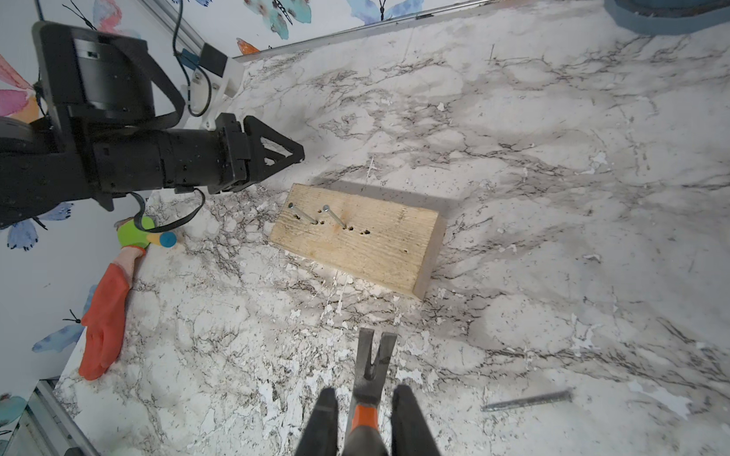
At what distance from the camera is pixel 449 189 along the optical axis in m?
0.336

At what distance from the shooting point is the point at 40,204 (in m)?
0.205

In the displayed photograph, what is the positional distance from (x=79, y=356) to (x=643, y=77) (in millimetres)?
901

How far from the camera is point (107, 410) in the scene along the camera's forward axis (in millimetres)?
440

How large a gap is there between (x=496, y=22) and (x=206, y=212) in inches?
20.43

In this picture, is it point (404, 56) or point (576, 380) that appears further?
point (404, 56)

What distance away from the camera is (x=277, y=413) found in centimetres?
32.4

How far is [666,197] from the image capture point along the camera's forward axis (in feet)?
0.828

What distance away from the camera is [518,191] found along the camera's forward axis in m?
0.304

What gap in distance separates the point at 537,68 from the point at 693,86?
0.434 ft

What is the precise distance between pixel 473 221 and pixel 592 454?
19.5cm

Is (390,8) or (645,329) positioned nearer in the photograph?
(645,329)

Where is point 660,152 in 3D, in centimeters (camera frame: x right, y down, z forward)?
(25.8, -6.1, 26.6)

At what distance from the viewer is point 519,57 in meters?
0.362

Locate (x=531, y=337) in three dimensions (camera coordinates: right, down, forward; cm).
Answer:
(14.3, 8.8, 25.4)

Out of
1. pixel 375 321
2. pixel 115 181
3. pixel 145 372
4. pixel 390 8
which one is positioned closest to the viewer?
pixel 115 181

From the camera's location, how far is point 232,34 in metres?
0.652

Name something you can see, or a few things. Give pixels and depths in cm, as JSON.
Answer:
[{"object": "wooden block", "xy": [357, 243], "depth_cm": 31.2}, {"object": "loose nail", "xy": [526, 400], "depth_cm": 23.9}]
